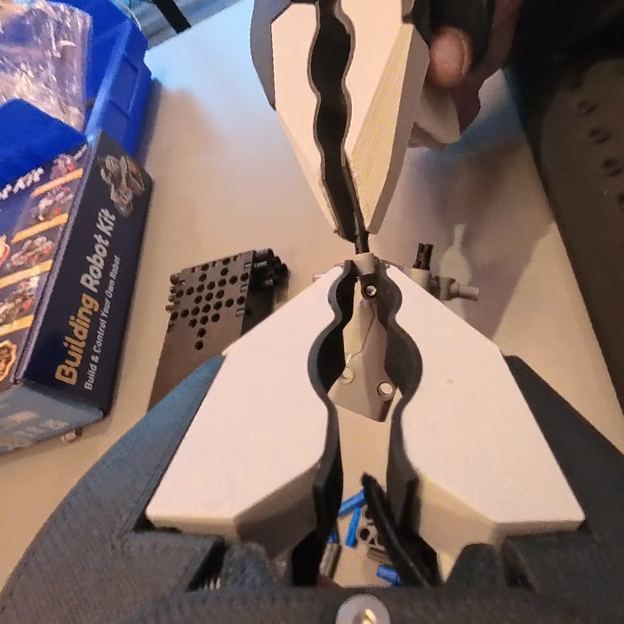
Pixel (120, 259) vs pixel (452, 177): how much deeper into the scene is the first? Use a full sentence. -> With pixel (452, 177) set to zero depth, pixel (120, 259) sits at 9.5 cm.
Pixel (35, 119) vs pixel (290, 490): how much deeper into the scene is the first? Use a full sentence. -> With pixel (290, 490) set to zero depth, pixel (35, 119) sits at 30.8 cm.
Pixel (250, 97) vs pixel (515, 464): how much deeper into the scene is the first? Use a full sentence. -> With pixel (515, 464) set to zero depth, pixel (250, 97) sits at 35.0 cm.
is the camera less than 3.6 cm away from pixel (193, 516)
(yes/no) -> no
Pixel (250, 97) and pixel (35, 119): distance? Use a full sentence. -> Pixel (250, 97) and pixel (35, 119) sit about 16.9 cm from each other.
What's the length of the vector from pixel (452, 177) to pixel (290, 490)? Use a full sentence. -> From pixel (452, 177) to pixel (290, 490) it is 23.7 cm.
